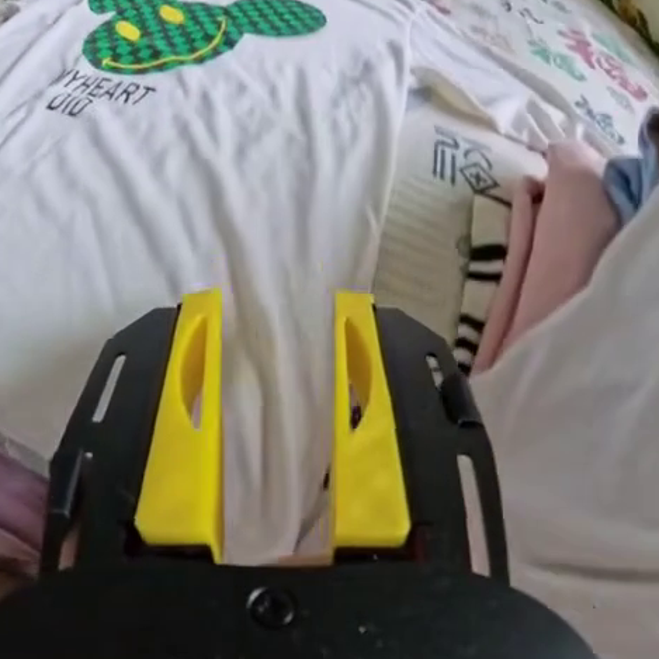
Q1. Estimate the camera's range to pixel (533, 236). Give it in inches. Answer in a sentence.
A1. Measured from the camera, pixel (533, 236) is 11.6 inches away.

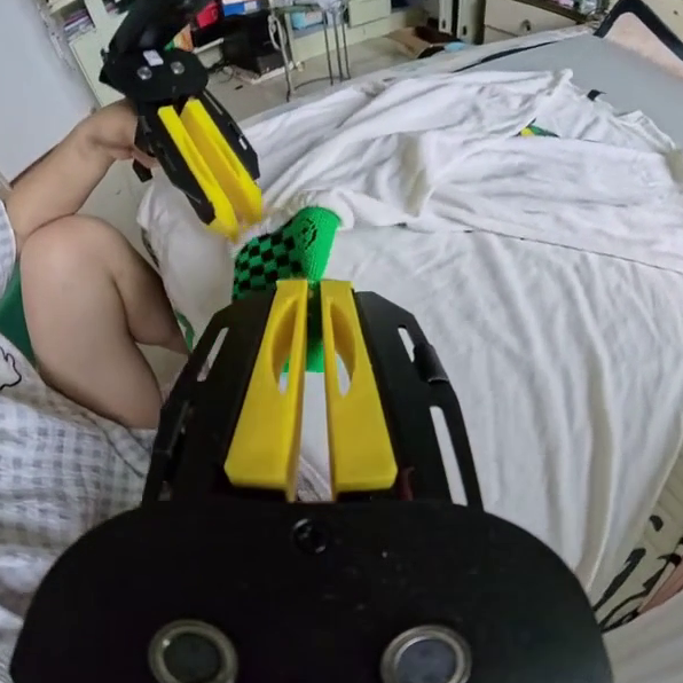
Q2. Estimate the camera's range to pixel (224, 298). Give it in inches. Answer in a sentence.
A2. Measured from the camera, pixel (224, 298) is 10.9 inches away.

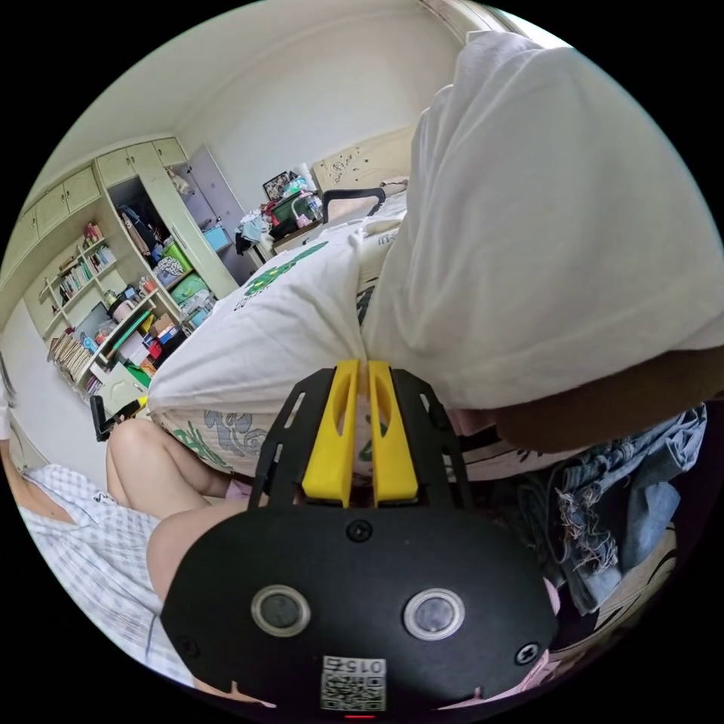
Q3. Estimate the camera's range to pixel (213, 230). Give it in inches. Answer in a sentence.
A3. Measured from the camera, pixel (213, 230) is 84.1 inches away.

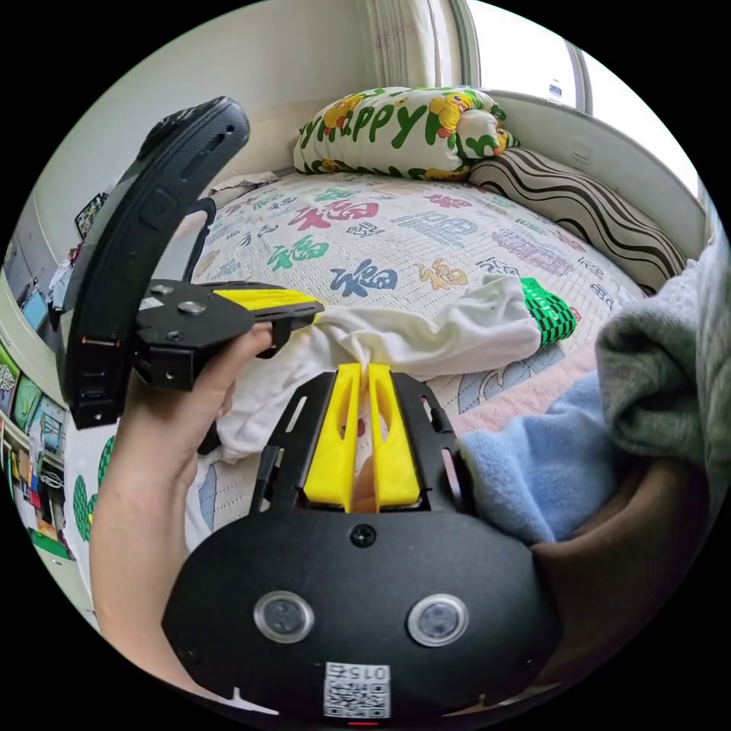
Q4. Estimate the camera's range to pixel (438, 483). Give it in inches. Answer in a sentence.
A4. Measured from the camera, pixel (438, 483) is 2.3 inches away.

